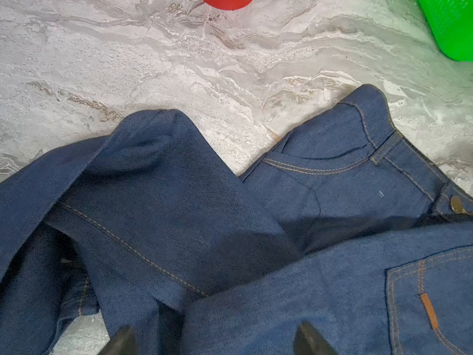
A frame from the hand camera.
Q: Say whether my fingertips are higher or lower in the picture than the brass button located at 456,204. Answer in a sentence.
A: The fingertips are lower in the picture.
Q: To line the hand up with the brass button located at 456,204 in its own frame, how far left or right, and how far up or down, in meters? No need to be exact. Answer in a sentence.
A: It's 0.28 m to the right and 0.04 m down.
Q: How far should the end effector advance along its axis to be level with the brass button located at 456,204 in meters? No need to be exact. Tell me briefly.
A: Looks like 0.18 m.
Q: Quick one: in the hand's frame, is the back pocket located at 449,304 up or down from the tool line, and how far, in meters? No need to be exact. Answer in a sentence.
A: In the tool frame, the vertical correction needed to align with the back pocket located at 449,304 is 0.11 m down.
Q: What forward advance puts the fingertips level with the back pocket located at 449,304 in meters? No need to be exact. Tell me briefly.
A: 0.11 m along the approach axis.
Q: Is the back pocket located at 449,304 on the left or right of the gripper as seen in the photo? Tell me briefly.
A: Right, that's it.
